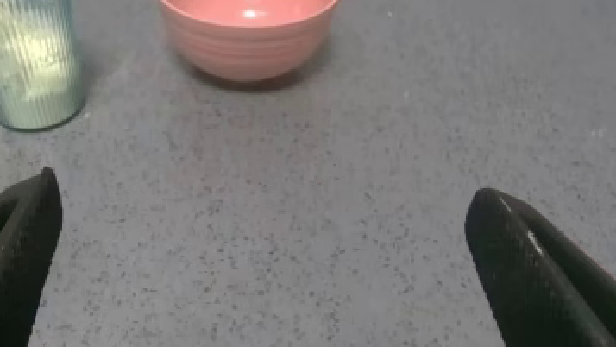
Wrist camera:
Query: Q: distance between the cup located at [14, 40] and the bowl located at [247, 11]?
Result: Approximately 225 mm
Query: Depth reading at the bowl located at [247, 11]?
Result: Approximately 520 mm
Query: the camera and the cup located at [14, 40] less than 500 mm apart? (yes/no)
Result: Yes
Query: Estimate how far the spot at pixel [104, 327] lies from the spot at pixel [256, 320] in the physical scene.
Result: Approximately 84 mm
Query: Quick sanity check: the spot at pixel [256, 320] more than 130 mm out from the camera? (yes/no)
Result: Yes
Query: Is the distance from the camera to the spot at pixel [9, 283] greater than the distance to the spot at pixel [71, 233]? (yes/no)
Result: No
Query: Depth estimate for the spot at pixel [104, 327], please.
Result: Approximately 288 mm
